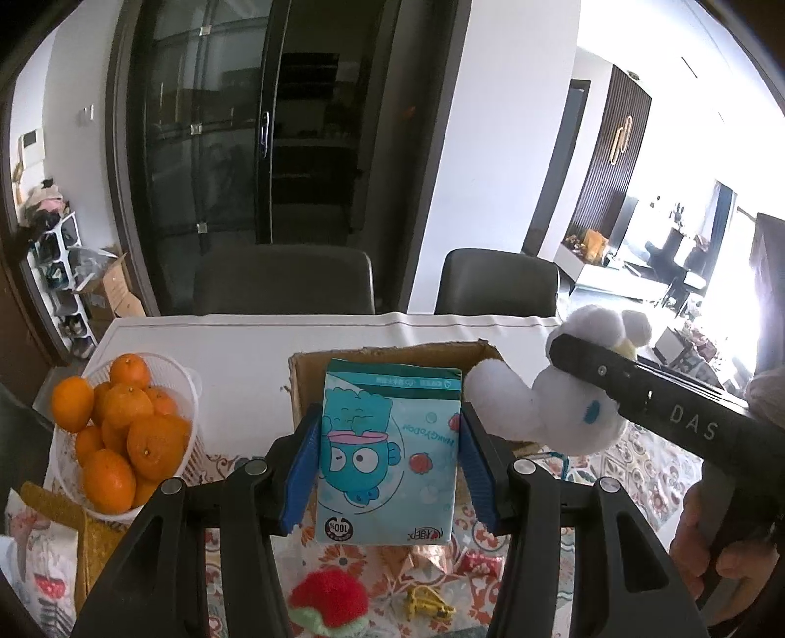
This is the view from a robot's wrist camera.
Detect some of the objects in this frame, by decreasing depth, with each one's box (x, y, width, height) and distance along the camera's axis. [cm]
black chair: [435, 249, 124, 68], 68.6 cm
black chair: [194, 245, 181, 70], 54.3 cm
orange fruit: [144, 387, 33, 28], 31.6 cm
orange fruit: [126, 415, 61, 67], 22.3 cm

